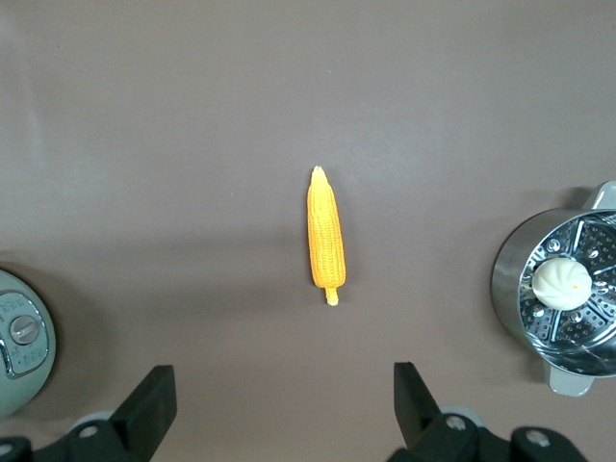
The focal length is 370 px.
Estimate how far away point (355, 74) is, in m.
0.55
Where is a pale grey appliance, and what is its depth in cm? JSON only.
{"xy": [19, 342], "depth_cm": 50.5}
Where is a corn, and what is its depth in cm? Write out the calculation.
Position in the image: (326, 236)
Opposite edges: (317, 165), (332, 305)
Size in pixels = √((332 - 317)² + (305 - 165)²) = 141 px
Physical size ≈ 21.0 cm
Depth = focal length · physical size / size in pixels = 370 · 21.0 / 141 = 55.1 cm
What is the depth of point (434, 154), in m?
0.56
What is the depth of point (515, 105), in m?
0.55
